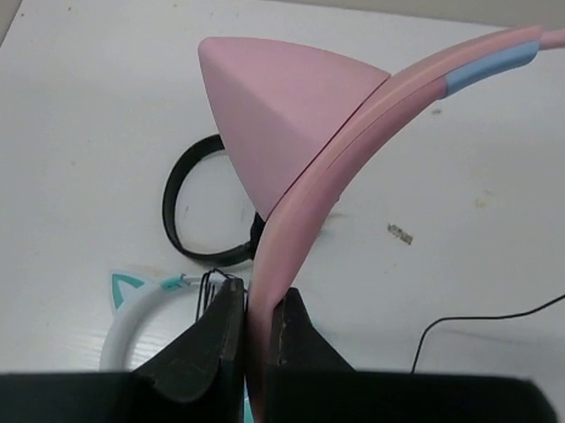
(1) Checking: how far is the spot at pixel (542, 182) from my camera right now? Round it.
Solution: Approx. 54 cm.
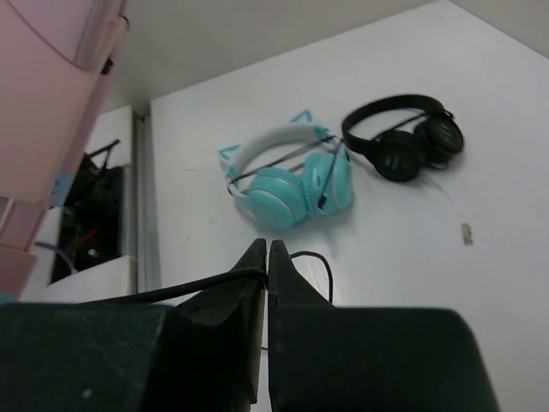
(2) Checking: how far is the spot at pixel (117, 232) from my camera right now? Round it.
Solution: Approx. 51 cm.
